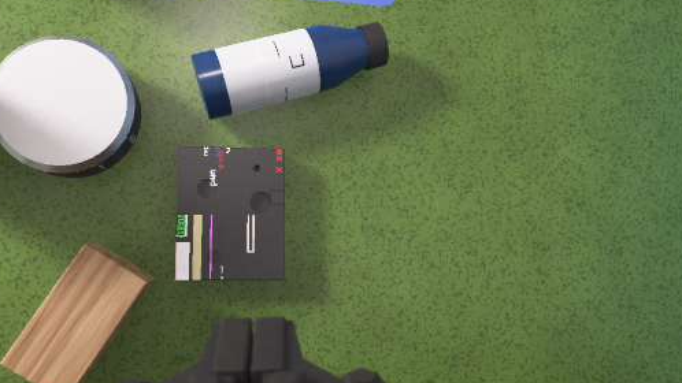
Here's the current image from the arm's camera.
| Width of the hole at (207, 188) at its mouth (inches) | 0.5 |
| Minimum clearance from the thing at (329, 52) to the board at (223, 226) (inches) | 0.7 |
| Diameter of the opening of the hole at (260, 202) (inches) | 0.6 |
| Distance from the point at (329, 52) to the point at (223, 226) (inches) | 5.1 |
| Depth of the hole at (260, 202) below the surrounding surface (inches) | 0.2 |
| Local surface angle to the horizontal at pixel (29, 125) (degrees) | 0 |
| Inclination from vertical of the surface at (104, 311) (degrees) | 90 |
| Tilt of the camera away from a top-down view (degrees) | 13 |
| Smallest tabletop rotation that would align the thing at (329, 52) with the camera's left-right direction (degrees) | 17 |
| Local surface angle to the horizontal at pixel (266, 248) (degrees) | 0 |
